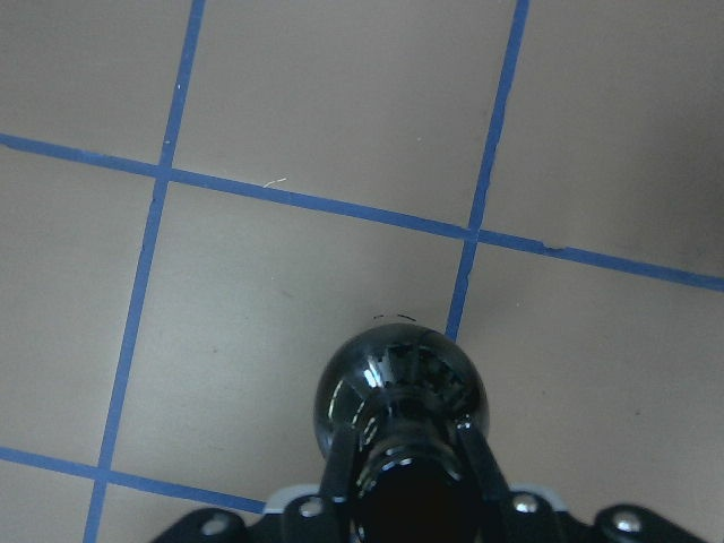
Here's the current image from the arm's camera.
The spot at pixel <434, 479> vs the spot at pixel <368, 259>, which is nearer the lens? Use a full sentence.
Between the spot at pixel <434, 479> and the spot at pixel <368, 259>, the one closer to the camera is the spot at pixel <434, 479>.
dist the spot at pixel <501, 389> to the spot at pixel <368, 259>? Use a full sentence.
The direct distance between the spot at pixel <501, 389> and the spot at pixel <368, 259> works out to 14.3 centimetres.
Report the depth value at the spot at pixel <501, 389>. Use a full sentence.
From the viewpoint of this photo, the spot at pixel <501, 389> is 40.2 centimetres away.
